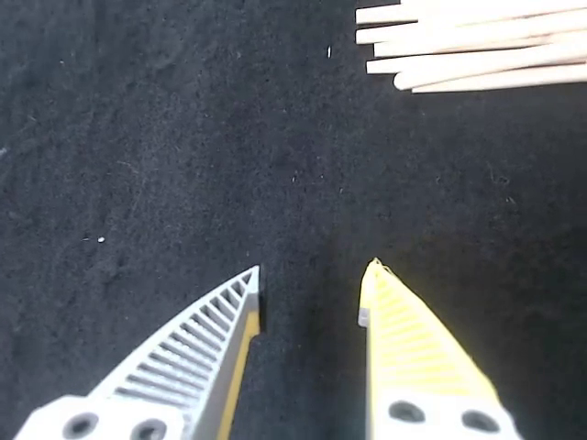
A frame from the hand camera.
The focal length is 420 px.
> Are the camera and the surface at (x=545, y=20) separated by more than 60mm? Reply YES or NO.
YES
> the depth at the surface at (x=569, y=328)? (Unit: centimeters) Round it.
13cm
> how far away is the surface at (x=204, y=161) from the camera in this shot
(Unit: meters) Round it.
0.16m
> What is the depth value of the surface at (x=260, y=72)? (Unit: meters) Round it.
0.16m
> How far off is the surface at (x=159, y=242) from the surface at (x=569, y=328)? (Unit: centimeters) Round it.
14cm
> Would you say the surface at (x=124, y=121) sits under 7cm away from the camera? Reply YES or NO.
NO
